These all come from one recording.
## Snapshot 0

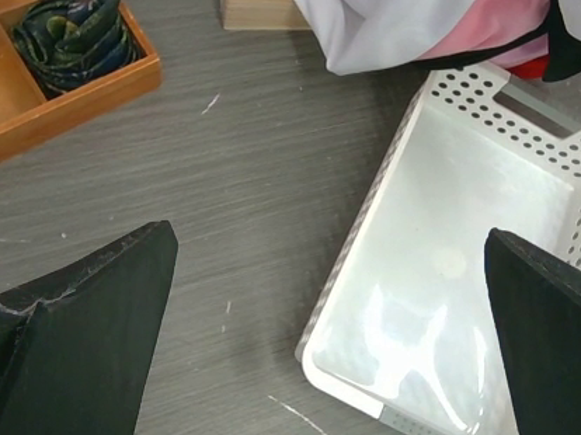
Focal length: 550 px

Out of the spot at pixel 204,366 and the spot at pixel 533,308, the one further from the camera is the spot at pixel 204,366.
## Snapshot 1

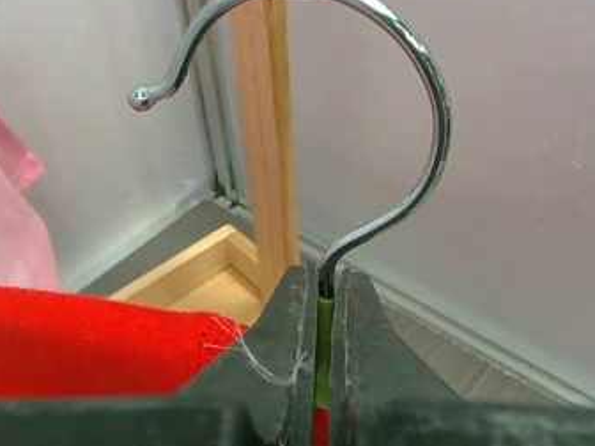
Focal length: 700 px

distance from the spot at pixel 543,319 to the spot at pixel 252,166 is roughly 34.1 cm
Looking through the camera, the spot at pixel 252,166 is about 57.7 cm away.
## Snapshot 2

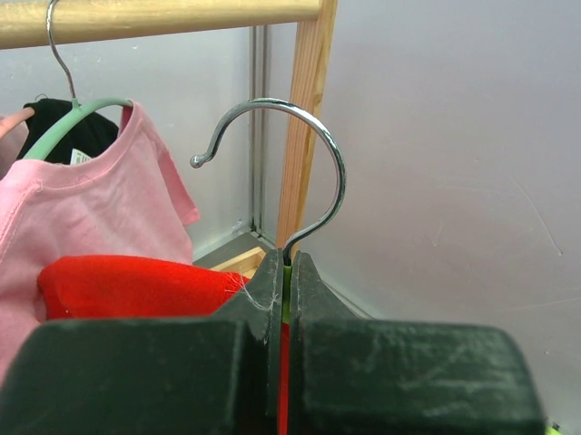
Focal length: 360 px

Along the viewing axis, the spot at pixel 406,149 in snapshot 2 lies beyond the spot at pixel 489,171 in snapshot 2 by 7.7 cm.
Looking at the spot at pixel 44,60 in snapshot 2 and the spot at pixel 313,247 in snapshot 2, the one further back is the spot at pixel 313,247 in snapshot 2.
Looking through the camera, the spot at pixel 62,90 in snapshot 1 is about 69.8 cm away.
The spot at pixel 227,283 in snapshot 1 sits 77.2 cm from the camera.
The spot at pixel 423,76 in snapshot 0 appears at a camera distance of 52.4 cm.
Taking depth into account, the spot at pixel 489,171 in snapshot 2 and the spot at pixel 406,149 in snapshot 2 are 13.0 cm apart.
